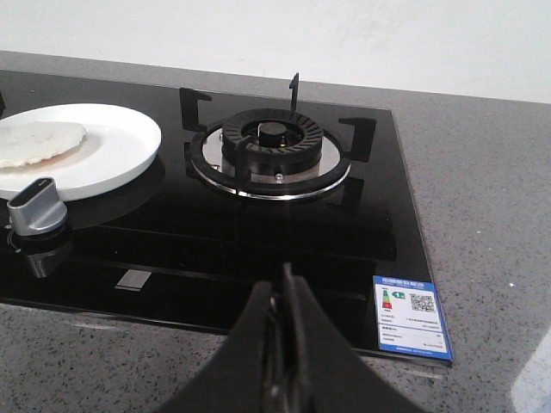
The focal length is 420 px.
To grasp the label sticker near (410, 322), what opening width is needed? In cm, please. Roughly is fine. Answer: 5 centimeters
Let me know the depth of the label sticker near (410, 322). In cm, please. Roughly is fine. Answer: 30 centimeters, roughly.
